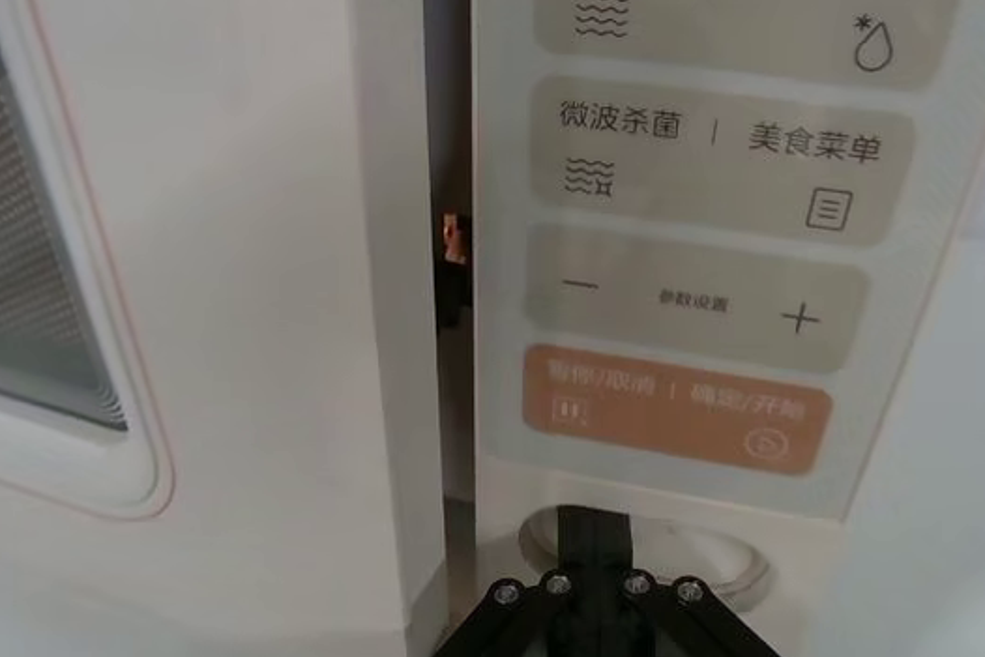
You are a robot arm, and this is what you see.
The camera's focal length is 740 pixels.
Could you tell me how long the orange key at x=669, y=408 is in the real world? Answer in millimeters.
58 millimeters
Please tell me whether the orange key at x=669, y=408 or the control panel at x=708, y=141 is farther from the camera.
the orange key
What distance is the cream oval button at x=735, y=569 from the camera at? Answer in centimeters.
16.4 centimeters
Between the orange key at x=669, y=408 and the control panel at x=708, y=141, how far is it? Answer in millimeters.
55 millimeters
